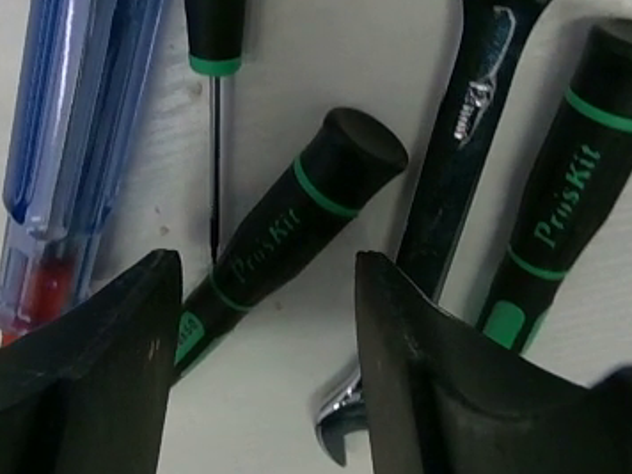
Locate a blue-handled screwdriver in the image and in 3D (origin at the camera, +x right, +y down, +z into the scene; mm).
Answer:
(84, 91), at (-42, -26, 123)

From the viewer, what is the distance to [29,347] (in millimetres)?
91

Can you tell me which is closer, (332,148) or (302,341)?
(332,148)

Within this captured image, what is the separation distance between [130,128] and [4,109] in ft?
0.10

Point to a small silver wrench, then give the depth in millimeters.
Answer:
(492, 55), 123 millimeters

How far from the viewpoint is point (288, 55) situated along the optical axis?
0.13m

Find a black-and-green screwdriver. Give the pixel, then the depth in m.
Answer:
(288,215), 0.135 m

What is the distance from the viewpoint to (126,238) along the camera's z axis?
159mm

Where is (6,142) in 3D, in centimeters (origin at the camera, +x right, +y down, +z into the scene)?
(-6.8, -2.0, 14.7)

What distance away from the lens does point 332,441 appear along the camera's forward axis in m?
0.18

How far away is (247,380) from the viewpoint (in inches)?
7.07

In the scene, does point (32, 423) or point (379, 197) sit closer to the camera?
point (32, 423)

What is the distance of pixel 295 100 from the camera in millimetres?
136

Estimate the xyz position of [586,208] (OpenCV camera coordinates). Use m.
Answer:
(0.050, -0.005, 0.128)

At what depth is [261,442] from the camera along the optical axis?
192 millimetres

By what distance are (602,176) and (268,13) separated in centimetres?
6.7

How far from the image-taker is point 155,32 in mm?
125

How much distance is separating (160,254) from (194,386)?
0.183 ft

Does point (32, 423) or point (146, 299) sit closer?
point (32, 423)

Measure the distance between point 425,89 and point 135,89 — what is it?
5.5cm
